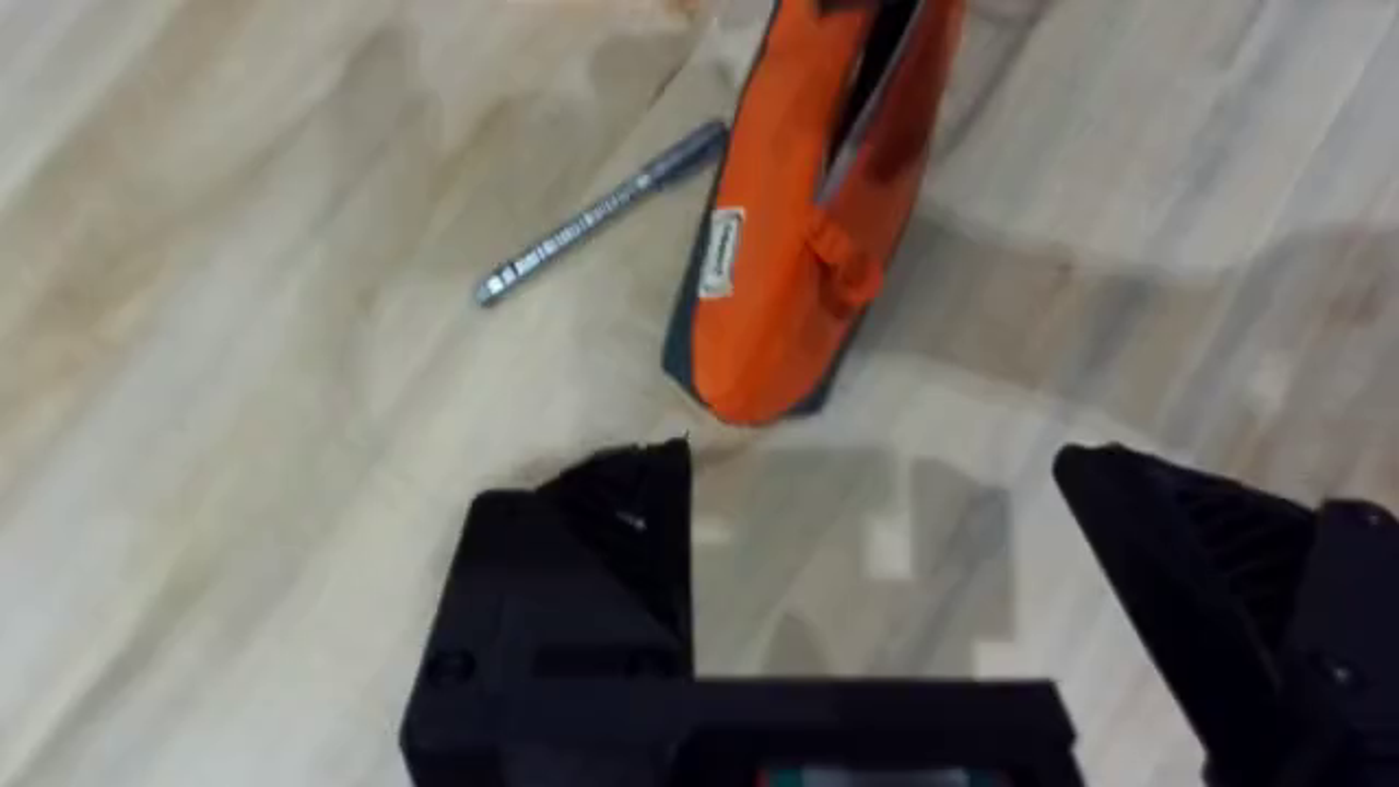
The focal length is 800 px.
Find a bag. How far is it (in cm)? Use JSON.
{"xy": [820, 219], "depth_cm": 27.7}
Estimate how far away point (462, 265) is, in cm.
37.3
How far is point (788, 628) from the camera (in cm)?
34.6
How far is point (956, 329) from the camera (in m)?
0.368
